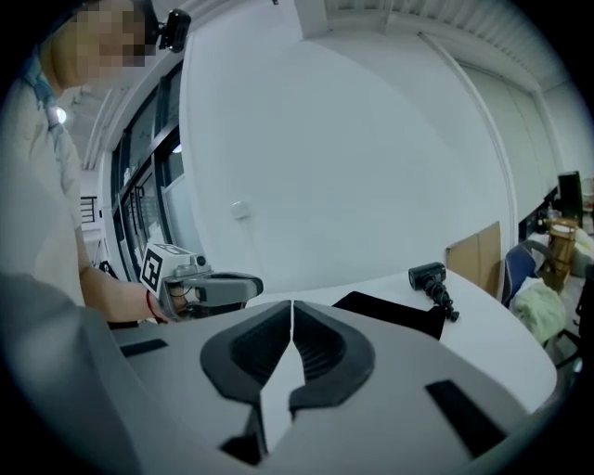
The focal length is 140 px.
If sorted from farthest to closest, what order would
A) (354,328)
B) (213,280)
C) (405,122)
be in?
(405,122) > (213,280) > (354,328)

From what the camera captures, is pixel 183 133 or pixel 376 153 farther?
pixel 183 133

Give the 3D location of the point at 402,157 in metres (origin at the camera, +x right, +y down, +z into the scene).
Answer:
(0.546, -0.392, 0.556)

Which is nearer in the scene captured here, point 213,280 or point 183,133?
point 213,280

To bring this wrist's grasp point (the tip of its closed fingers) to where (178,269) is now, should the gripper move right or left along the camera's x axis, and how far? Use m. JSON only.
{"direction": "left", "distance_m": 0.158}

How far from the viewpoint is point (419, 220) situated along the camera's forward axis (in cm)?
58.4

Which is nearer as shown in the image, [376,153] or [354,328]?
[354,328]

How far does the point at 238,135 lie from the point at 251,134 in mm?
90

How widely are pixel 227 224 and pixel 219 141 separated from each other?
0.54 m

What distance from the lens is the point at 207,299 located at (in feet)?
0.49

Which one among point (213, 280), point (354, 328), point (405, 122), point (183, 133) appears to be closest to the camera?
point (354, 328)

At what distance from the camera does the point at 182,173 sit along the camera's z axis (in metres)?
1.27

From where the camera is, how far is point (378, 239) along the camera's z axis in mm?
644

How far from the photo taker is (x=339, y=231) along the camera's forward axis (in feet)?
2.22

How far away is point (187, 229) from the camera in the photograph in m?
1.32

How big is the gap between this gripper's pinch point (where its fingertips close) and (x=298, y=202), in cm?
63.2

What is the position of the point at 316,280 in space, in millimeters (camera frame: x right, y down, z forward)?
(115, 253, 737)

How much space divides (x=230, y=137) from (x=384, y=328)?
1.02m

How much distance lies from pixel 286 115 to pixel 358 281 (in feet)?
3.24

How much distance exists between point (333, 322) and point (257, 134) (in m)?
0.90

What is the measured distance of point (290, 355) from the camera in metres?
0.31

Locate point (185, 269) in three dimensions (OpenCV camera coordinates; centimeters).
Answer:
(-16.1, 5.2, 17.2)

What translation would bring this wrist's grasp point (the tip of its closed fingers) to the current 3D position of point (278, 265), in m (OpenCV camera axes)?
(-0.083, 0.124, 0.668)

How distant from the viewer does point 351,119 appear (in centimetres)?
57.6

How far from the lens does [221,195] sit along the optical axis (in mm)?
784

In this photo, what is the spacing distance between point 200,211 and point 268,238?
0.51 metres

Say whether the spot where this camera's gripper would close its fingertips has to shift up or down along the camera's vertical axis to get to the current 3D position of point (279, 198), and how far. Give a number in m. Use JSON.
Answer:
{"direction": "up", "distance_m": 0.238}
